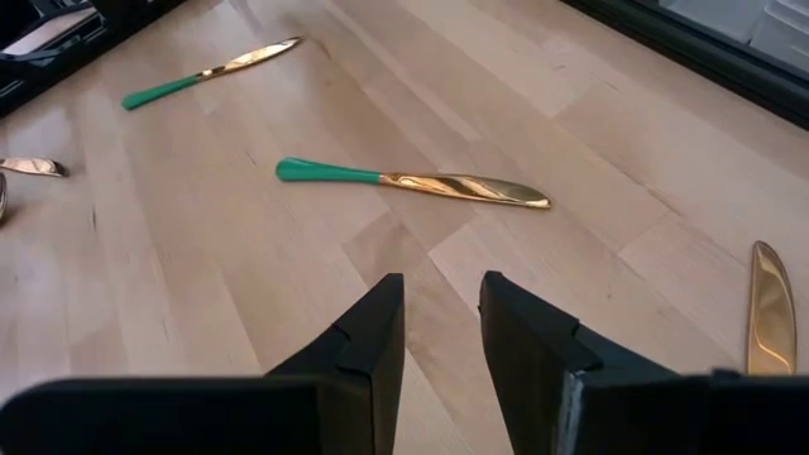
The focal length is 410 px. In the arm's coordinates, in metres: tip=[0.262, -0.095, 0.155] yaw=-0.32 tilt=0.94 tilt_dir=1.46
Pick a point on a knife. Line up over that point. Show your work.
Knife: pixel (417, 181)
Spot straight below the gripper: (498, 396)
Offset right in the picture ~ -0.042 m
Offset up in the picture ~ 0.156 m
Picture right, in the arm's axes = (cos(yaw), sin(yaw)) = (cos(-0.32), sin(-0.32)) = (0.949, -0.315)
Picture up, in the arm's axes = (-sin(yaw), cos(yaw)) = (0.315, 0.949)
Move = offset right * picture right + offset up * picture up = -0.042 * (0.949, -0.315) + 0.156 * (0.315, 0.949) = (0.009, 0.161) m
Target = tip + move = (0.262, -0.095) + (0.009, 0.161) = (0.271, 0.066) m
Length of the move = sqrt(0.009**2 + 0.161**2) = 0.161 m
Lined up before the move (within 0.02 m)? 0.161 >= 0.02, so no
